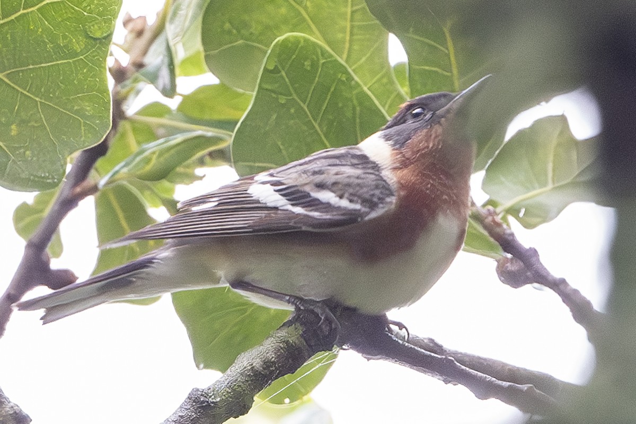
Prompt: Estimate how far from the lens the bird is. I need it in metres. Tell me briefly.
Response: Around 0.236 meters.

